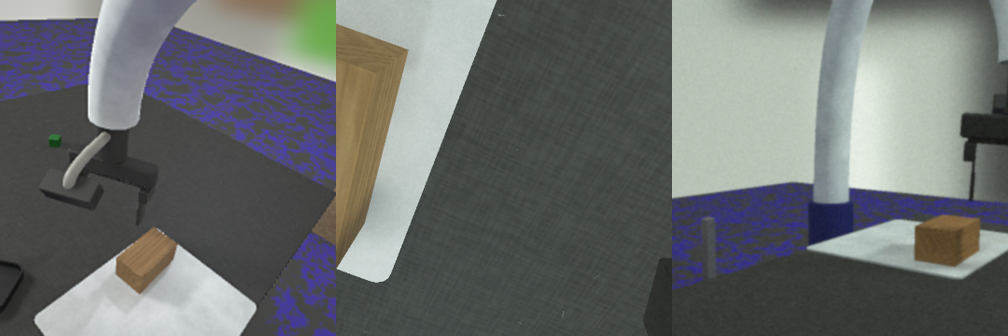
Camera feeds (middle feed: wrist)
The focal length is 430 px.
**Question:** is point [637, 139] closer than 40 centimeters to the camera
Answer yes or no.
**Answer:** yes

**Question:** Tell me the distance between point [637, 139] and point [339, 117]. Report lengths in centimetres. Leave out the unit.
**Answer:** 12.5

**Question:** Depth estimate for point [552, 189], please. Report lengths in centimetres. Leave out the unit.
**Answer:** 20.7

